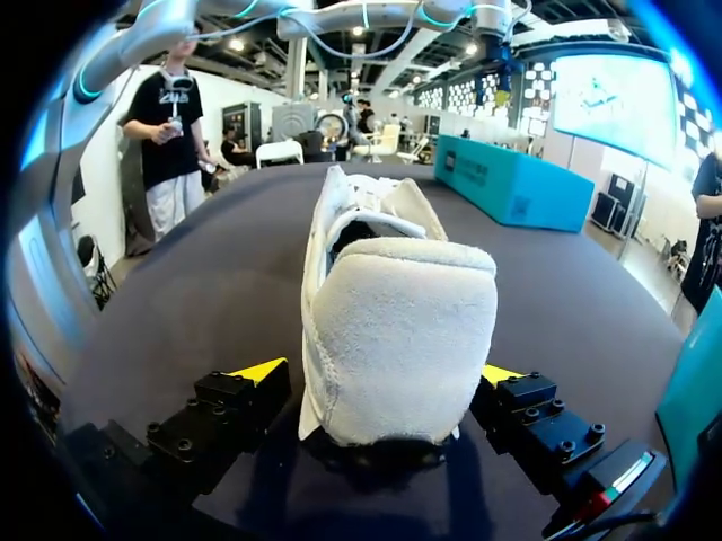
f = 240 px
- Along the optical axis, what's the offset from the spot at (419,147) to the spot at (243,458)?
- about -3.62 metres
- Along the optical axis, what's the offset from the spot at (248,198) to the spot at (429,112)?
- about 4.67 metres
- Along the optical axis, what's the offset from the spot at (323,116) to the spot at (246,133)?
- about 0.83 metres
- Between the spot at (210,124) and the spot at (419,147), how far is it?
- about 3.71 metres
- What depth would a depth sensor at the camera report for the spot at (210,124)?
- about 2.62 metres
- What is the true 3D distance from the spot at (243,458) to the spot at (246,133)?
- about 4.94 metres
